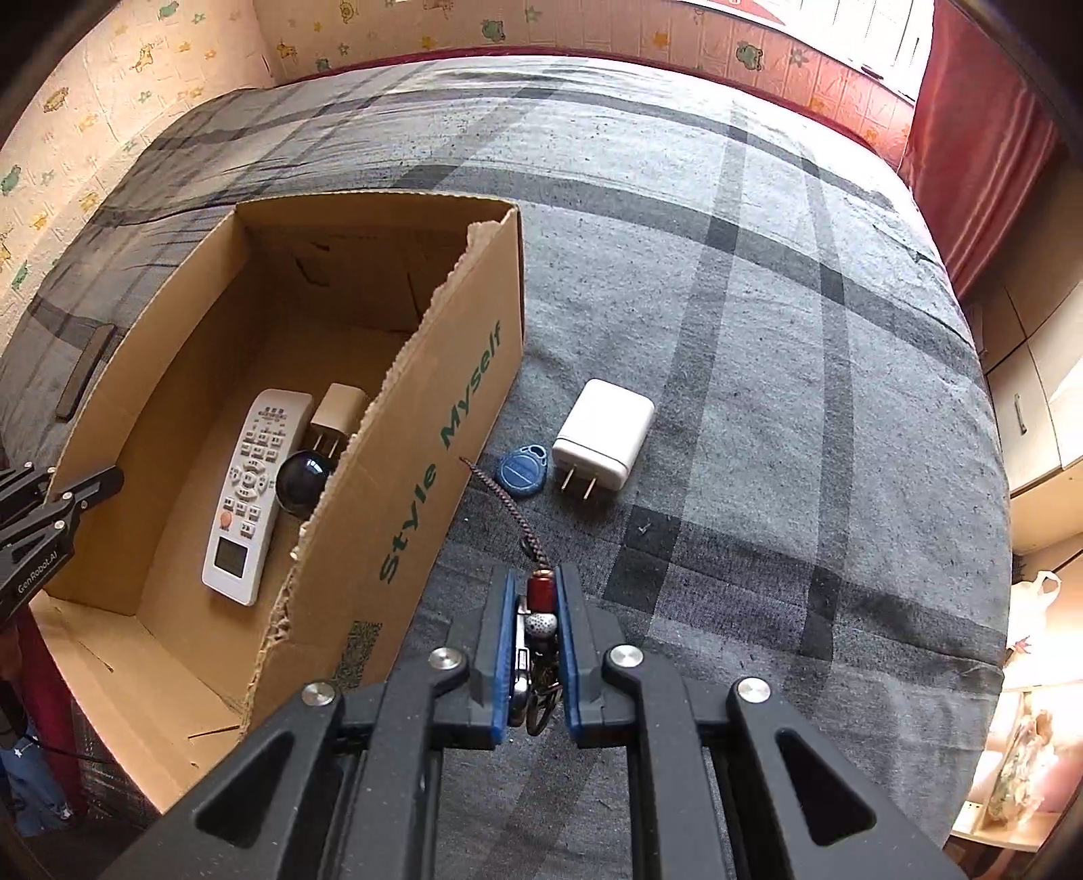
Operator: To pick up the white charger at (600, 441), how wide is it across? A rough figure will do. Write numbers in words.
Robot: forty-two millimetres
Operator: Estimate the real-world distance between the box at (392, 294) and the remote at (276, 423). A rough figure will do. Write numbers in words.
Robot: one hundred nine millimetres
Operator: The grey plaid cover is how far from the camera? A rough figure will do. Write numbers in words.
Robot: two hundred six millimetres
